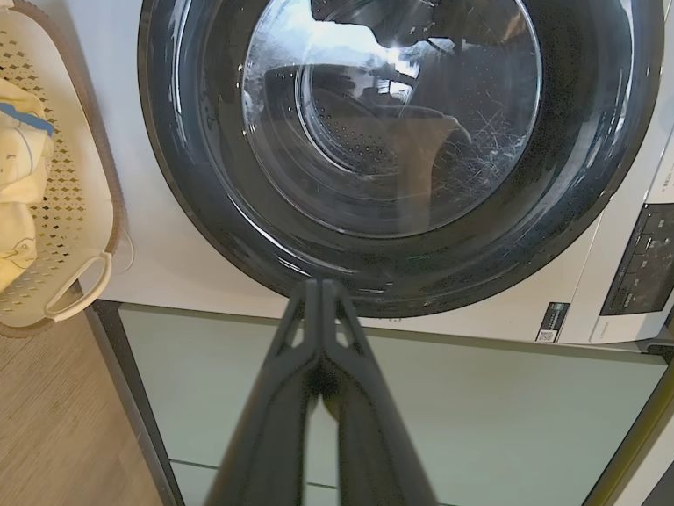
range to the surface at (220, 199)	47.3 centimeters.
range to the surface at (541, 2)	36.1 centimeters.
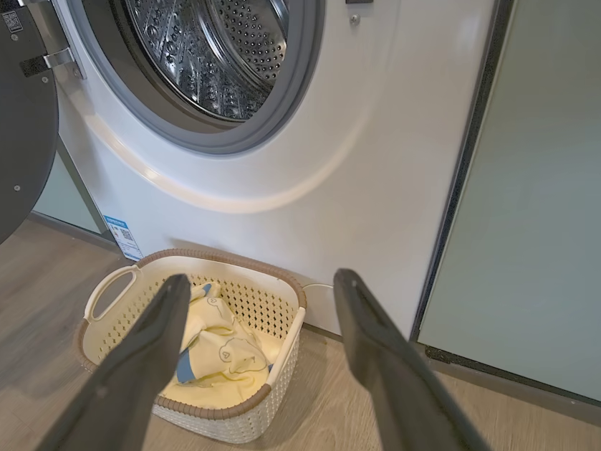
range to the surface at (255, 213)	45.1 centimeters.
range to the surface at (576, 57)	23.3 centimeters.
